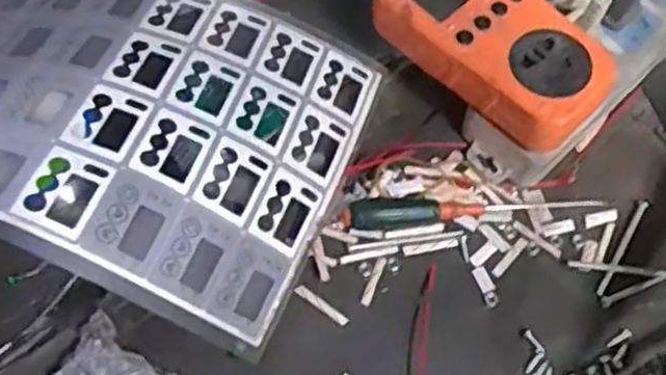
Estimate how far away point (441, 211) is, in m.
0.408
